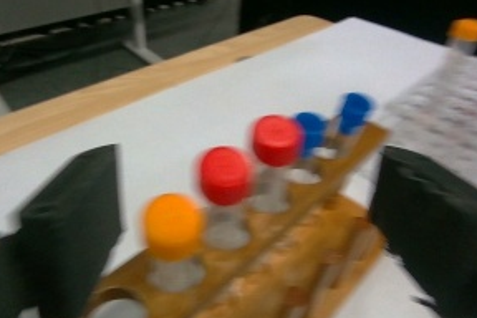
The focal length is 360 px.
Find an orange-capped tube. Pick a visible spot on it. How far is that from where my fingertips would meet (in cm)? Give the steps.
Where the fingertips would meet: pixel (244, 180), depth ≈ 11.4 cm
Orange-capped tube: pixel (173, 219), depth ≈ 11.7 cm
Forward = object depth − fingertip depth = 11.7 − 11.4 = 0.3 cm
Right of the fingertips ≈ -2.3 cm
Down from the fingertips ≈ 1.3 cm
Distance = √(forward² + right² + down²) = √(0.3² + (-2.3)² + 1.3²) = 2.7 cm
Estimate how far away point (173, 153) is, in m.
0.339
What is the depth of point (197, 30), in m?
2.198
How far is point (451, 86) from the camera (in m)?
0.313
